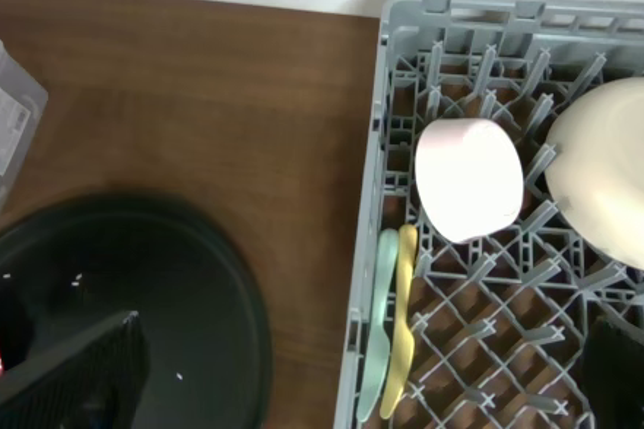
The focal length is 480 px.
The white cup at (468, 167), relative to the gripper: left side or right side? right
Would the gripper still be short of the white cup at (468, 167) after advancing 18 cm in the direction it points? yes
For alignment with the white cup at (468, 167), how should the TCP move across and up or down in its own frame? 8.6 cm to the right, 10.0 cm down
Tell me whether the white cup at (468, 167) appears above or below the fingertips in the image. above
